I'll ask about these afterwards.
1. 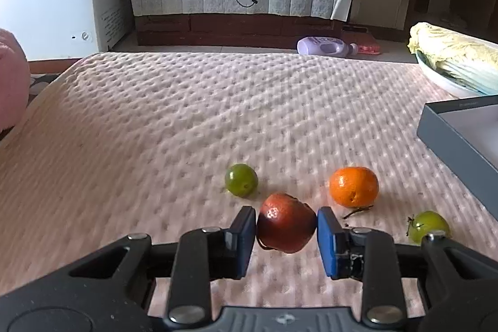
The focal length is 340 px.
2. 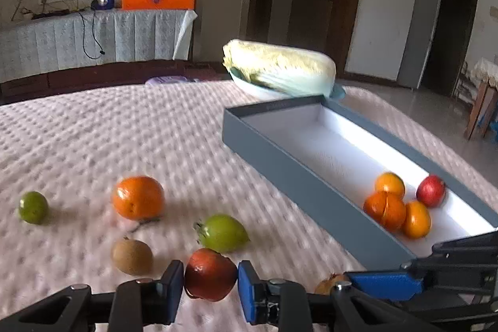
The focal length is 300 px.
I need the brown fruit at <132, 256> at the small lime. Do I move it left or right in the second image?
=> left
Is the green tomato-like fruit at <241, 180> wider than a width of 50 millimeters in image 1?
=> no
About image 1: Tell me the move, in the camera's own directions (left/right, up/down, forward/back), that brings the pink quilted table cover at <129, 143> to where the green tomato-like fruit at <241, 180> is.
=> right by 125 millimeters, down by 28 millimeters, back by 50 millimeters
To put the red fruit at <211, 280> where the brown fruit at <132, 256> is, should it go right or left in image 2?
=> left
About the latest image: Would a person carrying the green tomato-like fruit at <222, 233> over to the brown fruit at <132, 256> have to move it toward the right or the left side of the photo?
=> left
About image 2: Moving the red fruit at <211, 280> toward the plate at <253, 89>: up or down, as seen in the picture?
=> up
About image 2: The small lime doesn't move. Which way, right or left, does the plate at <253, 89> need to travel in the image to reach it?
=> left
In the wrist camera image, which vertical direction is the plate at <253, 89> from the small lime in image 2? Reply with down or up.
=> up
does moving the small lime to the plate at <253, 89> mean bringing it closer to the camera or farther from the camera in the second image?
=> farther
